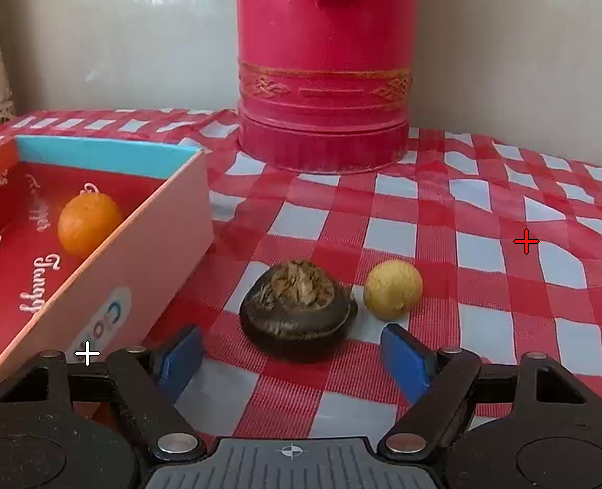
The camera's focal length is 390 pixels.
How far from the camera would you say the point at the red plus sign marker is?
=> approx. 216 millimetres
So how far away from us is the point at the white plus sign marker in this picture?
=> approx. 119 millimetres
